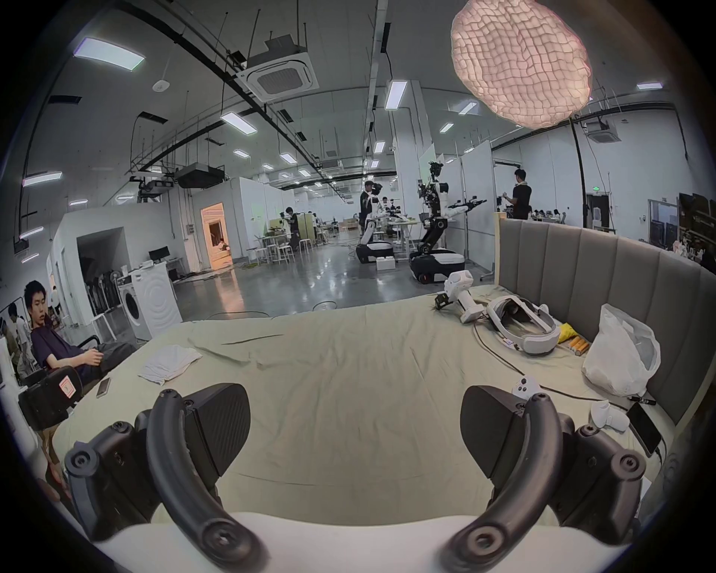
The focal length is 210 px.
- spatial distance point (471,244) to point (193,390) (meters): 3.65
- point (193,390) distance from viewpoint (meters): 0.47
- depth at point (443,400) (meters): 0.41
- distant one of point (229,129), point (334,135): point (334,135)
